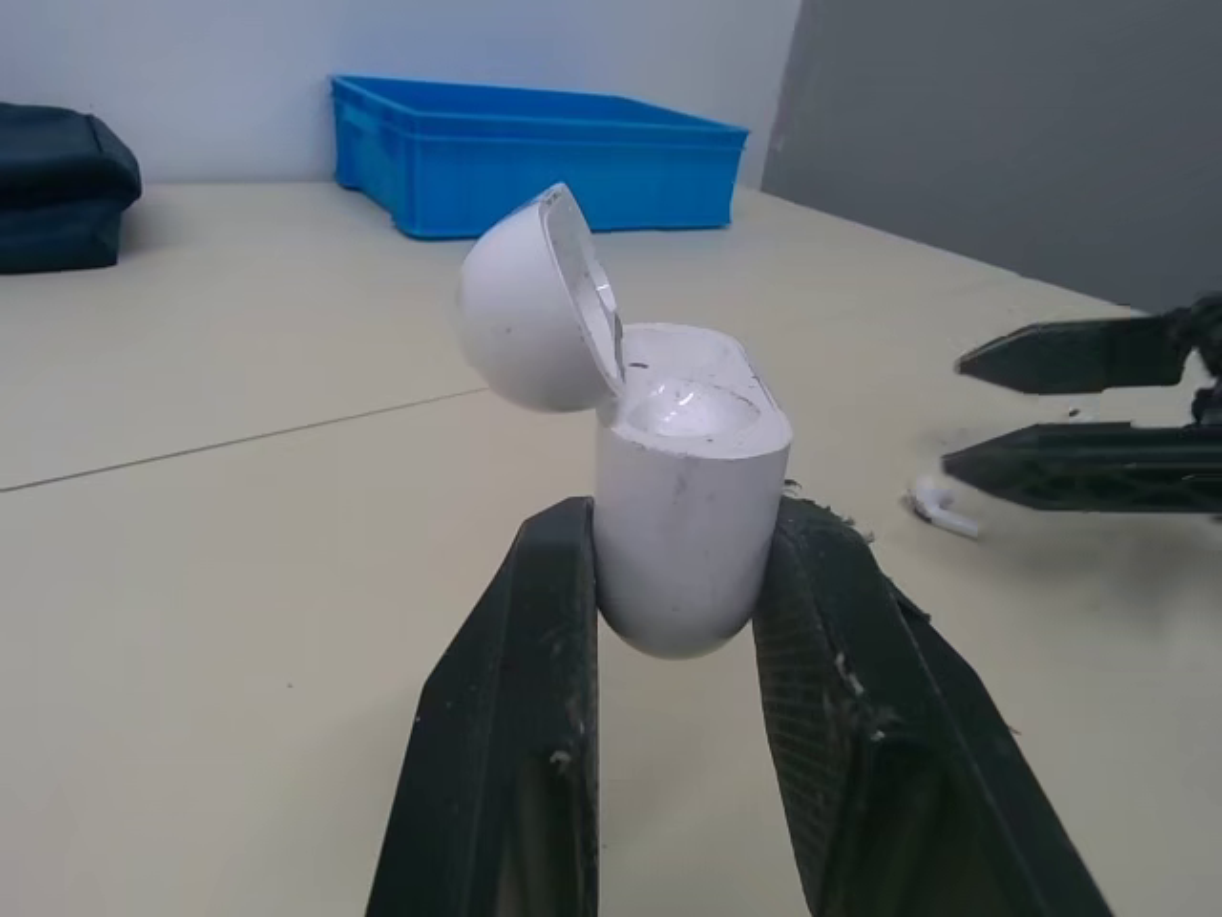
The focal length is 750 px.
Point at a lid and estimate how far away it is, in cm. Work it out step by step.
Location: (541, 333)
Endpoints: (504, 221), (567, 409)
Size in pixels = √((567 − 504)² + (409 − 221)²) = 198 px
True size ≈ 2.0 cm
Distance from the camera = focal length × true size / size in pixels = 750 × 2.0 / 198 = 7.6 cm
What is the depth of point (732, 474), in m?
0.073
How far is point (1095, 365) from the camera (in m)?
0.275
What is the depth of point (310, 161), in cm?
60.4
